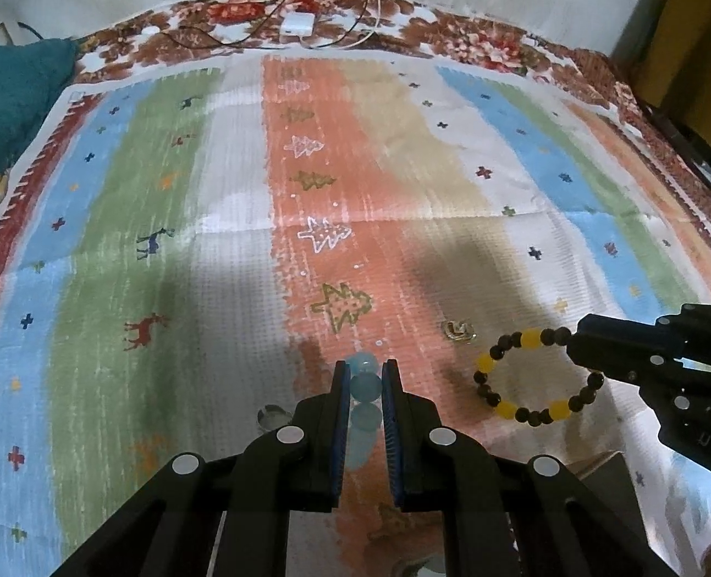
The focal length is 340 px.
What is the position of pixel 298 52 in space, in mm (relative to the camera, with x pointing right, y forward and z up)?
(-104, 487, 418)

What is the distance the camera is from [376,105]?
0.41 m

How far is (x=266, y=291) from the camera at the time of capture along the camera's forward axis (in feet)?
0.76

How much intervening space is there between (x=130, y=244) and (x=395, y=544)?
29.0 cm

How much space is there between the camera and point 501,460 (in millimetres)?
69

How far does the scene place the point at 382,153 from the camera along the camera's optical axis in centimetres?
34.4

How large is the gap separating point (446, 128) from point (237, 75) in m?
0.32

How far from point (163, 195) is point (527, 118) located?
1.822 feet

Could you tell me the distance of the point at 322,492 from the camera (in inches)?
2.53

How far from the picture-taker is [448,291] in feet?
0.83

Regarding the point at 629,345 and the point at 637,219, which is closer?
the point at 629,345

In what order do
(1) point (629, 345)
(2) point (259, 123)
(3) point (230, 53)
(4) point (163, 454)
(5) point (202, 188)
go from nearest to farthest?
(1) point (629, 345) → (4) point (163, 454) → (5) point (202, 188) → (2) point (259, 123) → (3) point (230, 53)

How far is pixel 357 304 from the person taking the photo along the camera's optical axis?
0.23 meters

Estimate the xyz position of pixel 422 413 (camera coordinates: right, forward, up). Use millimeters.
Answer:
(18, 88, -35)

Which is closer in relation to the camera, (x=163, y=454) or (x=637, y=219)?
(x=163, y=454)

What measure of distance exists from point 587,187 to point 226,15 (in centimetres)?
81.7

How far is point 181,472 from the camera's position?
0.200 ft

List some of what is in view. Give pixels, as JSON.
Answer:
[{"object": "small gold ring", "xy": [459, 330]}, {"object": "small clear ring", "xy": [271, 415]}, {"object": "pale blue bead bracelet", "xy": [363, 406]}]
